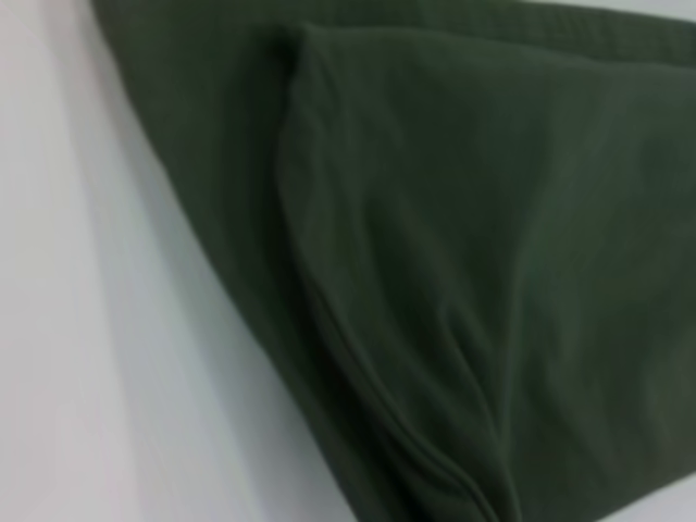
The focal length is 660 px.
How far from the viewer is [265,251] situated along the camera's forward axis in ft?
0.73

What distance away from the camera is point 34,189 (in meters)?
0.20

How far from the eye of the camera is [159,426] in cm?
19.8

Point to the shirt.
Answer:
[456, 250]

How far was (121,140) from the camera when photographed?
0.21m

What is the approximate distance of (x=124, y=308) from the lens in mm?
200

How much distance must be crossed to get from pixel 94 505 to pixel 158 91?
12.8cm

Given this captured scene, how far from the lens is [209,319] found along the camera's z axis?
0.21 metres

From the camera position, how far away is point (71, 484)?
0.18 meters

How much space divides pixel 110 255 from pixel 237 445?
0.232ft

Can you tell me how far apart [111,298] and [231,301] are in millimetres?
38

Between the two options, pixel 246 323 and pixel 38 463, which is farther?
pixel 246 323

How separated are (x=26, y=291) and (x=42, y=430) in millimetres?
39

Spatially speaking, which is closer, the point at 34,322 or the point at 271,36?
the point at 34,322

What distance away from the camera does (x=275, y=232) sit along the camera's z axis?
22.6cm

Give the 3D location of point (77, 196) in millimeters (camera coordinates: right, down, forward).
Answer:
(-79, -21, 201)

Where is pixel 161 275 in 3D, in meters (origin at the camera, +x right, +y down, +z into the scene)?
(-0.056, 0.003, 0.208)
